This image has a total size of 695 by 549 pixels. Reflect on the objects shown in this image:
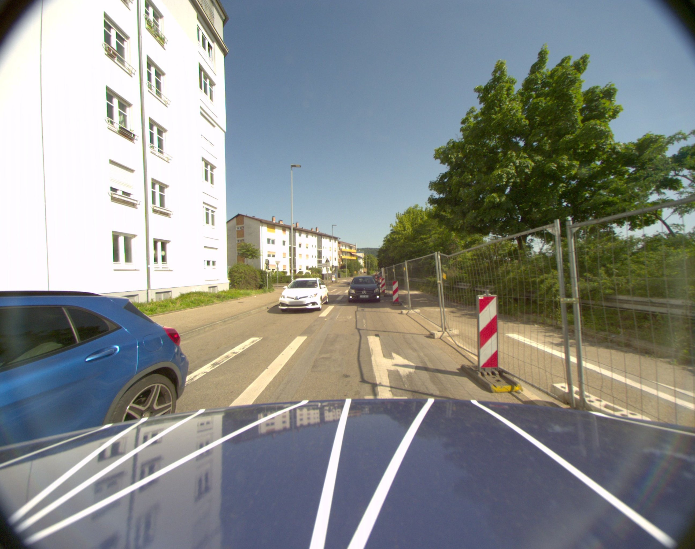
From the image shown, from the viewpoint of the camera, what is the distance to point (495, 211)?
975cm

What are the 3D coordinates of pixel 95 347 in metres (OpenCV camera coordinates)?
(-2.01, 0.56, 1.94)

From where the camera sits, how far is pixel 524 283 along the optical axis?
8.38m

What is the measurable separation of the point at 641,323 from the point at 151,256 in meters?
16.8

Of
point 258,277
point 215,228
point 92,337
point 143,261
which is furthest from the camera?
point 258,277

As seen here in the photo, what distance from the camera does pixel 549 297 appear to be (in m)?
7.26

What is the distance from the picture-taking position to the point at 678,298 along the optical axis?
5166 mm

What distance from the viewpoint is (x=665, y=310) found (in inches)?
191

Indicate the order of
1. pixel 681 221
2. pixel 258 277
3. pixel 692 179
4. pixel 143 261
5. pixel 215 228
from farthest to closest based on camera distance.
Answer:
1. pixel 258 277
2. pixel 215 228
3. pixel 143 261
4. pixel 692 179
5. pixel 681 221

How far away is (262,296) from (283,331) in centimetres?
1120

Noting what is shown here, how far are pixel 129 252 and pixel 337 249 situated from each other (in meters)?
68.6

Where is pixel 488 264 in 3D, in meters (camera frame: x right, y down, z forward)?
(8.11, -0.74, 14.21)

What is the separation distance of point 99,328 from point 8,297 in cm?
877

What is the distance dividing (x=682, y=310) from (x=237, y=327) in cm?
1079

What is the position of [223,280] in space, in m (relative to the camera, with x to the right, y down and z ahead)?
(-9.01, 0.23, 17.53)

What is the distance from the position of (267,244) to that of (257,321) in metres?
46.5

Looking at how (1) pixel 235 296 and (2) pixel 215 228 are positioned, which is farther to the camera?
(2) pixel 215 228

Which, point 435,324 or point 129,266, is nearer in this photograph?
point 435,324

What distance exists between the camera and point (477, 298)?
1163 cm

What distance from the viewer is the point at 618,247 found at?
626 centimetres

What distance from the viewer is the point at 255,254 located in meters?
24.9

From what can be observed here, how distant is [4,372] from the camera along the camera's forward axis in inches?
64.0
